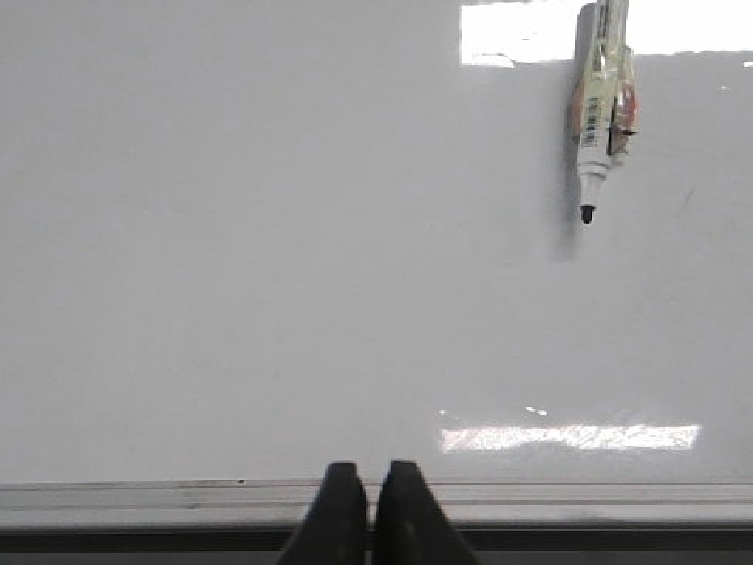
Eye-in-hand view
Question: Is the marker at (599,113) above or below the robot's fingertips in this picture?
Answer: The marker at (599,113) appears above the robot's fingertips in the picture.

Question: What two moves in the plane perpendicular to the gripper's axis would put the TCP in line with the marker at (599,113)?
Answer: Go 4.1 inches right and 1.2 inches up.

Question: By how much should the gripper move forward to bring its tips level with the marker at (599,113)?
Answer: About 9.8 inches.

